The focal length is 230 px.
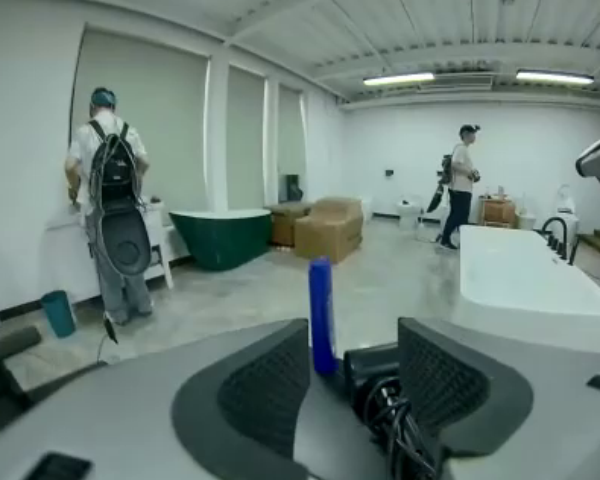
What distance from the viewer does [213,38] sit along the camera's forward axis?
8.808 feet

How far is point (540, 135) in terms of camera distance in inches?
116.53

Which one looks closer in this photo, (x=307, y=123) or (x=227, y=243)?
(x=227, y=243)

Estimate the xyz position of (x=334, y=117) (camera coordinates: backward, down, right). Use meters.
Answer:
(-5.466, -3.190, 0.796)

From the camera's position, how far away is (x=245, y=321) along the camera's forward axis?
1.981m

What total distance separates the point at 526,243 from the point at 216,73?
14.159 feet

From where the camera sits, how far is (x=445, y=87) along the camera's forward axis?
338.4cm

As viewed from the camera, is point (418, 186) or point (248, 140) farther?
point (418, 186)

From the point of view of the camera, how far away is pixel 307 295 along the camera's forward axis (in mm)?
2329

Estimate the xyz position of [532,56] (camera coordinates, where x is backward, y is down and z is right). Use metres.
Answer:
(-1.688, -2.861, 3.457)

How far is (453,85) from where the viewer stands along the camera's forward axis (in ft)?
10.607

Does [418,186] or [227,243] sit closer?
[227,243]

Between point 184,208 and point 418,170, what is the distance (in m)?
5.013

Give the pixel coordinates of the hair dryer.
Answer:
[371, 378]

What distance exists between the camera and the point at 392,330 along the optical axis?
1.708 meters

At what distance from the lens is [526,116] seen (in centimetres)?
302.8

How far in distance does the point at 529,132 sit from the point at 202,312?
6637 millimetres

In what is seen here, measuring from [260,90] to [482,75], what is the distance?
164.43 inches
